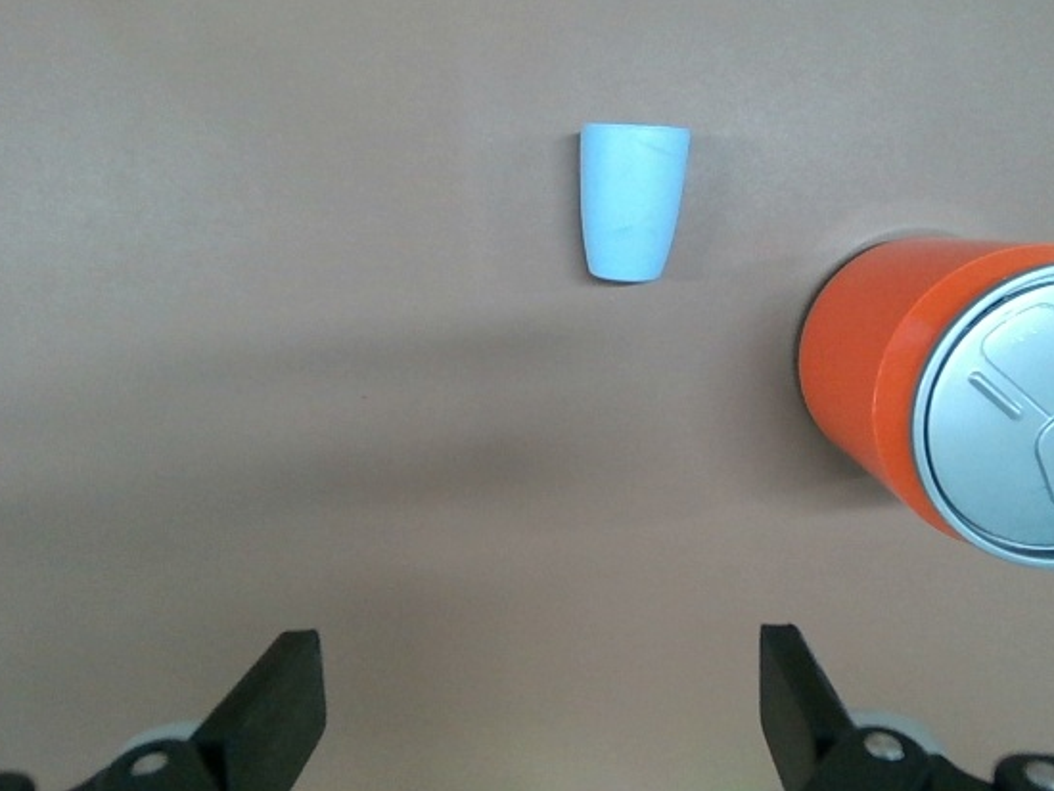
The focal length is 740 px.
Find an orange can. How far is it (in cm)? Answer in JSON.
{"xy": [1010, 384], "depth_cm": 38.3}
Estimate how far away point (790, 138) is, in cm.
55.6
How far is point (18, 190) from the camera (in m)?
0.574
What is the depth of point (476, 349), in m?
0.593
